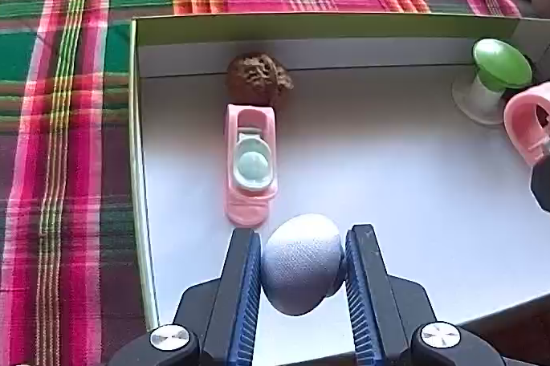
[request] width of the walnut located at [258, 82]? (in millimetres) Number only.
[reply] 27
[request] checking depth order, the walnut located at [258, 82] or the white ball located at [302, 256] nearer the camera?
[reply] white ball
